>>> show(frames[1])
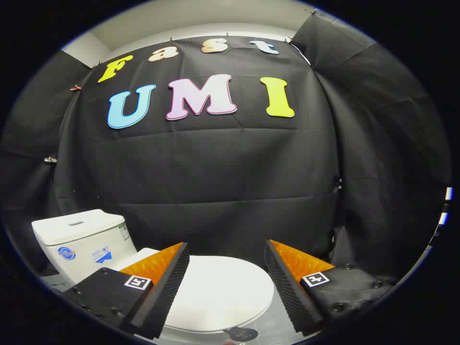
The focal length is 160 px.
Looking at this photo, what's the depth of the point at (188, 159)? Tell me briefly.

The depth of the point at (188, 159) is 718 millimeters.

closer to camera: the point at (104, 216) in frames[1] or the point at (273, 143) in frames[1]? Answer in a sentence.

When the point at (104, 216) in frames[1] and the point at (273, 143) in frames[1] are compared by distance to the camera, the closer is the point at (104, 216) in frames[1].

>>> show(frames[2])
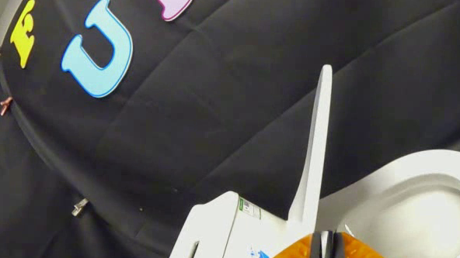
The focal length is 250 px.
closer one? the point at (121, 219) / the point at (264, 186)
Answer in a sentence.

For the point at (121, 219) versus the point at (264, 186), closer to the camera is the point at (264, 186).

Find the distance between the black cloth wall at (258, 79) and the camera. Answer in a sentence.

Relative to the camera, the black cloth wall at (258, 79) sits at a depth of 708 millimeters.

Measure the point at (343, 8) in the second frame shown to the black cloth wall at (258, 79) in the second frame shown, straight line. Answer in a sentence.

The distance of the point at (343, 8) in the second frame shown from the black cloth wall at (258, 79) in the second frame shown is about 326 millimeters.

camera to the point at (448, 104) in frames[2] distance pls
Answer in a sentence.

Along the camera's viewing axis, the point at (448, 104) in frames[2] is 591 millimeters out.

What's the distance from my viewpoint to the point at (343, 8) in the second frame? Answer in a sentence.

The camera sees the point at (343, 8) in the second frame at a depth of 564 millimeters.

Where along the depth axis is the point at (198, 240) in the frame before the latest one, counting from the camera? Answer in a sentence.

The distance from the camera to the point at (198, 240) in the frame before the latest one comes out to 686 millimeters.

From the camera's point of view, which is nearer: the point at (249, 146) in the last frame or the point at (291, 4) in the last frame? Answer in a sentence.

Between the point at (249, 146) in the last frame and the point at (291, 4) in the last frame, the lens is nearest to the point at (291, 4) in the last frame.

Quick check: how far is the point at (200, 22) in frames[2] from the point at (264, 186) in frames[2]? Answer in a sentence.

Taking depth into account, the point at (200, 22) in frames[2] and the point at (264, 186) in frames[2] are 642 millimeters apart.

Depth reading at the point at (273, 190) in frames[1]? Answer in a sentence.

The range from the camera to the point at (273, 190) in frames[1] is 731 millimeters.

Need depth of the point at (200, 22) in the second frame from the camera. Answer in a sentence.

Measured from the camera, the point at (200, 22) in the second frame is 673 millimeters away.

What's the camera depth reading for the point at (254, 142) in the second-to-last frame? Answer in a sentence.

The distance from the camera to the point at (254, 142) in the second-to-last frame comes out to 744 millimeters.

